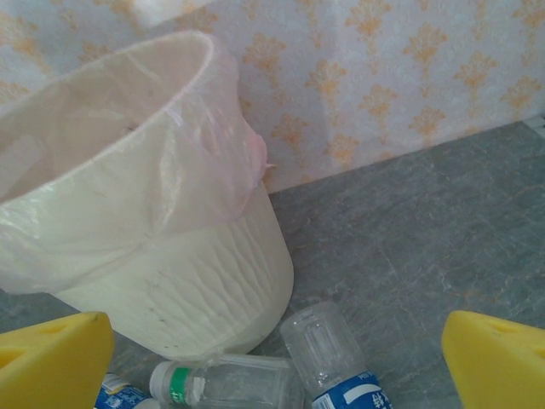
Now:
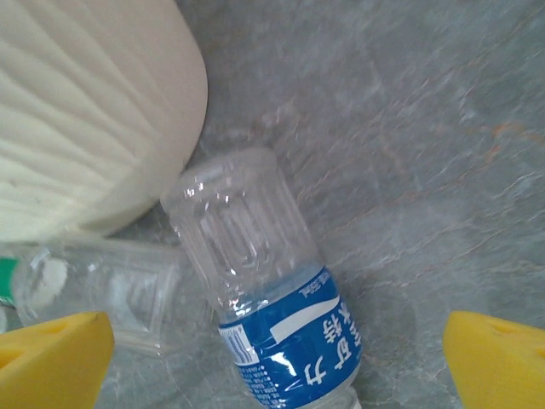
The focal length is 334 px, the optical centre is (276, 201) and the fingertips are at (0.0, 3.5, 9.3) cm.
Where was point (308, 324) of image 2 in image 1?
[364, 394]
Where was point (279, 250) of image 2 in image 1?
[345, 353]
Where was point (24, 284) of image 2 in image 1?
[193, 383]
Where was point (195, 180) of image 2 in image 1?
[299, 317]
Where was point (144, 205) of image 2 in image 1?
[258, 340]
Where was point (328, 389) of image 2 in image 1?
out of view
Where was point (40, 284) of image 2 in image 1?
[204, 382]
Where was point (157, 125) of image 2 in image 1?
[274, 291]
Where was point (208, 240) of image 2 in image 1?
[306, 348]
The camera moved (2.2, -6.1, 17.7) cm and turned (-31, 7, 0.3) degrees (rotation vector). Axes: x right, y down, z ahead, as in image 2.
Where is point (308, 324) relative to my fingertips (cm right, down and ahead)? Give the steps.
In image 1: (364, 394)
Lens distortion: small
Without the rotation = (364, 394) rotated by (31, -7, -0.3) degrees = (312, 193)
Parallax in y = 193 - 324 = -131 px
Pixels from centre = 193 - 201 = -8 px
Depth = (focal length * move down - pixels from centre * move ahead) / parallax = (334 * (-6.1) - (-8) * 17.7) / (-131) = (-2037.4 - (-141.6)) / (-131) = -1895.8 / (-131) = 14.5 cm
Right of the camera = (x - centre x) * depth / focal length = (308 - 276) * 14.5 / 334 = 1.4 cm
Down from the camera = (y - centre y) * depth / focal length = (324 - 201) * 14.5 / 334 = 5.3 cm
Offset = (right, down, depth) - fingertips = (1.4, 5.3, 14.5) - (0.0, 3.5, 9.3) = (1.4, 1.8, 5.2) cm
Between the fingers? no
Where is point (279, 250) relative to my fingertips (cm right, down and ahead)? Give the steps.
In image 1: (345, 353)
Lens distortion: small
Without the rotation = (345, 353) rotated by (31, -7, -0.3) degrees = (299, 162)
Parallax in y = 162 - 250 = -88 px
Pixels from centre = 162 - 201 = -39 px
Depth = (focal length * move down - pixels from centre * move ahead) / parallax = (334 * (-6.1) - (-39) * 17.7) / (-88) = (-2037.4 - (-690.3)) / (-88) = -1347.1 / (-88) = 15.3 cm
Right of the camera = (x - centre x) * depth / focal length = (279 - 276) * 15.3 / 334 = 0.1 cm
Down from the camera = (y - centre y) * depth / focal length = (250 - 201) * 15.3 / 334 = 2.2 cm
Offset = (right, down, depth) - fingertips = (0.1, 2.2, 15.3) - (0.0, 3.5, 9.3) = (0.1, -1.3, 6.0) cm
Between the fingers? no
